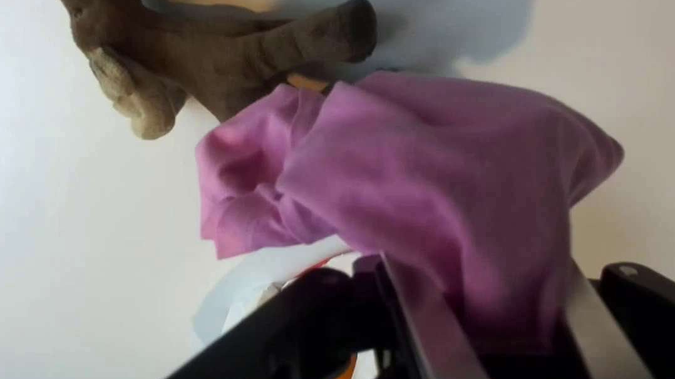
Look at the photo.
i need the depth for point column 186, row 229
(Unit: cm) 41.0
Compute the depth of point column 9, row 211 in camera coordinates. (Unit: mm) 400
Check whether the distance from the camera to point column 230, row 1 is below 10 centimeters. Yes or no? No.
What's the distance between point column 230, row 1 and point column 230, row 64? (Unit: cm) 5.4
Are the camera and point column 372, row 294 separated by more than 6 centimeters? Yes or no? Yes.
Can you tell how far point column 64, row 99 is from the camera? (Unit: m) 0.337
